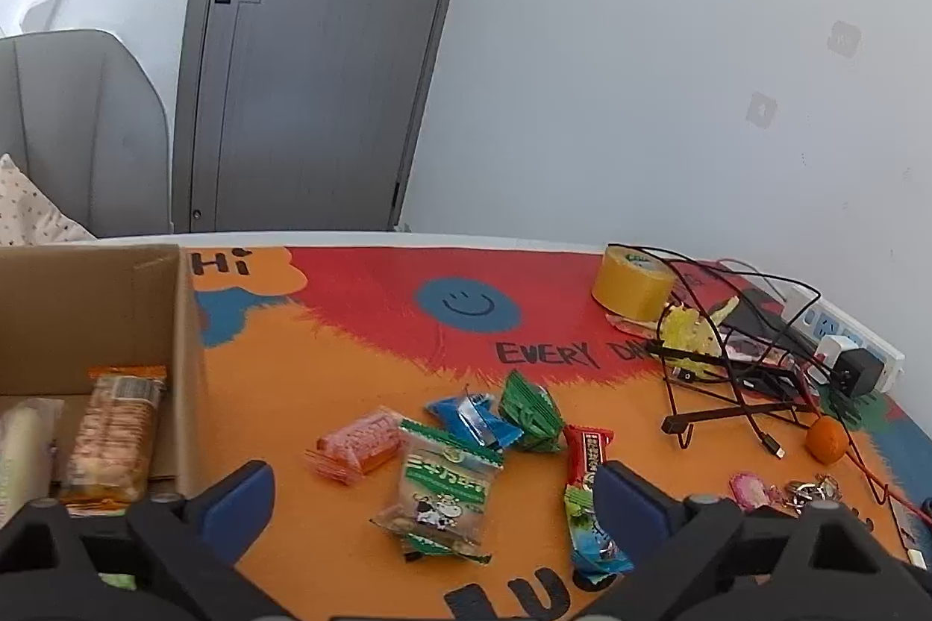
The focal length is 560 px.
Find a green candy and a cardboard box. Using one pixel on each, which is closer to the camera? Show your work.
Green candy: pixel (532, 415), depth: about 32.0 cm
Cardboard box: pixel (185, 351), depth: about 20.1 cm
Depths: 20.1 < 32.0
Answer: cardboard box
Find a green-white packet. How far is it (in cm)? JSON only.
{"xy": [446, 493], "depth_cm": 27.2}
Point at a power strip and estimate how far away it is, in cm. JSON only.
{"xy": [882, 347], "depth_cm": 48.9}
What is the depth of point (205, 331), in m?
0.371
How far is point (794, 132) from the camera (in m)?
0.692
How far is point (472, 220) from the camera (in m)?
1.644
